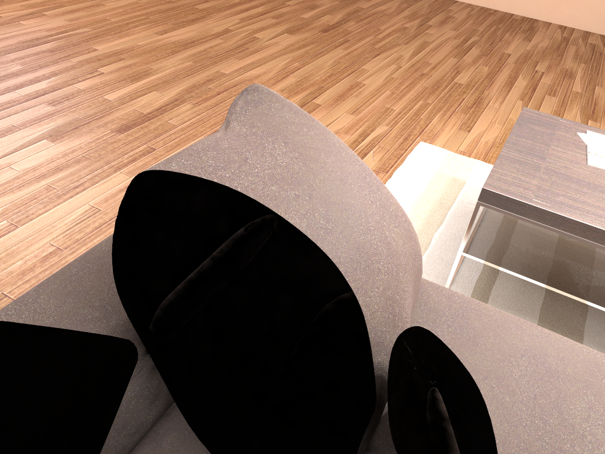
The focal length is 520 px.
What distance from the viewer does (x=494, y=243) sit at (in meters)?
2.03

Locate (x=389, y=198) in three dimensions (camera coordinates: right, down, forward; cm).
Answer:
(19, -6, 116)

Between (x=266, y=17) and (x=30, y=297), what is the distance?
4.60 metres

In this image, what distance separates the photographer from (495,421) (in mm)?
1026

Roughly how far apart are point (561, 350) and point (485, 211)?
105 cm

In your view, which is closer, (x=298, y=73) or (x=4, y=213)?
(x=4, y=213)

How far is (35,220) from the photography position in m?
2.25

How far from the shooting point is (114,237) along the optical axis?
2.85 feet

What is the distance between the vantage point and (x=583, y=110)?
3989 mm

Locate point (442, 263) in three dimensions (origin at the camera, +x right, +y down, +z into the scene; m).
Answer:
(0.62, 0.16, 2.31)

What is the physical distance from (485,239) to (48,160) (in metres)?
2.11

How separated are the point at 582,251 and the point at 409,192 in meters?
0.93

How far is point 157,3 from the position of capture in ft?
16.3

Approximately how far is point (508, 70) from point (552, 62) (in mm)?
642

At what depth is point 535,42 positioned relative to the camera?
5332 millimetres

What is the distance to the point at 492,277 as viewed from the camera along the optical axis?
7.45 ft

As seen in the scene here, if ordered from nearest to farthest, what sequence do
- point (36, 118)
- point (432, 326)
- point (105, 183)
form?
point (432, 326), point (105, 183), point (36, 118)

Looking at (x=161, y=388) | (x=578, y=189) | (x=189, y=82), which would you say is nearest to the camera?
(x=161, y=388)

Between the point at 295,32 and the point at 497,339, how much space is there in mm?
4066

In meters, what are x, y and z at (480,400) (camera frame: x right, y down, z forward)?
(0.30, 0.29, 0.88)

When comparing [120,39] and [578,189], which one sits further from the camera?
[120,39]

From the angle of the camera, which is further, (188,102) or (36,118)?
(188,102)

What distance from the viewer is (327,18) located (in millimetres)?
5193
